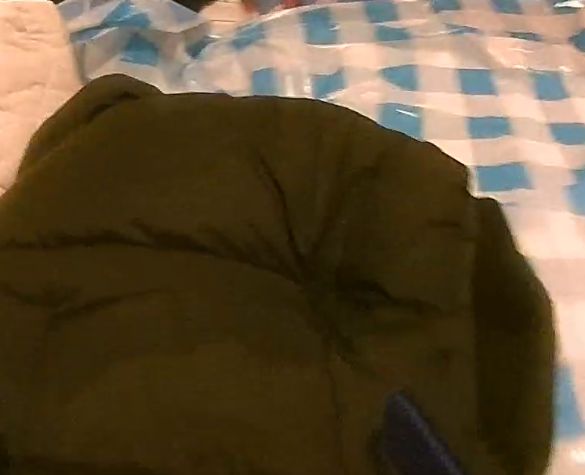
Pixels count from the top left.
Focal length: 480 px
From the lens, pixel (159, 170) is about 0.210 meters away.
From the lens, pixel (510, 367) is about 0.189 meters away.
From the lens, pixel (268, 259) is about 0.192 meters away.
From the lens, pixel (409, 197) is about 0.195 meters away.
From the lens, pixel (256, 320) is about 0.154 meters away.
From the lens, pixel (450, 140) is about 0.536 meters away.
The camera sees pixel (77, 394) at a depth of 0.126 meters.
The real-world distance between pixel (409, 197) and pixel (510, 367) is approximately 0.084 meters.
